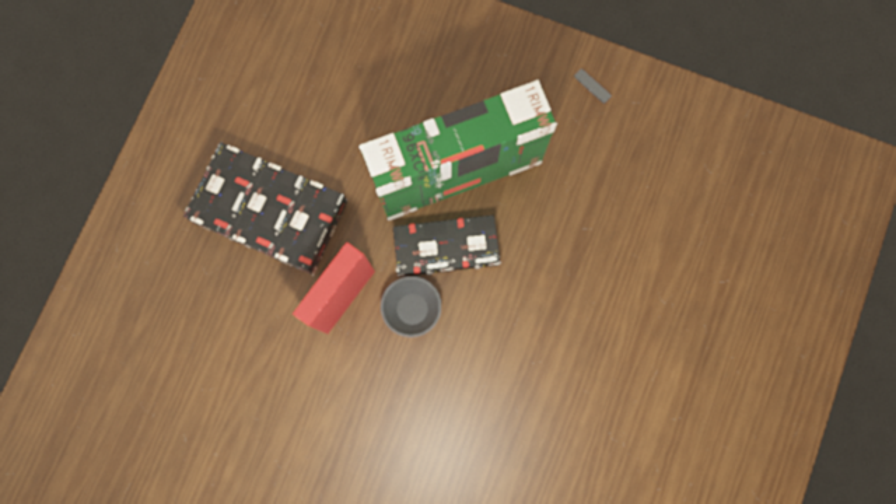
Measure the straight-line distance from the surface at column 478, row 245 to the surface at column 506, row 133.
188 millimeters
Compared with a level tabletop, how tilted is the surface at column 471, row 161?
89 deg
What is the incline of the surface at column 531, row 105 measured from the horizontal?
0 deg
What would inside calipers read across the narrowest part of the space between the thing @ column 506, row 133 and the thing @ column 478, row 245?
17 millimeters
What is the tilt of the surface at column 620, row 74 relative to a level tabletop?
0 deg
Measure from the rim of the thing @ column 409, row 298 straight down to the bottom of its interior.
32 millimeters
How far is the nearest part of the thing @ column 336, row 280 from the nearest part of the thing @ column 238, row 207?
43 millimeters
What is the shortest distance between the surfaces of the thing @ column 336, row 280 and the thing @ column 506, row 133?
72 millimeters
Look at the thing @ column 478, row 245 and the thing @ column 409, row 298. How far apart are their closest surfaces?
10 millimeters
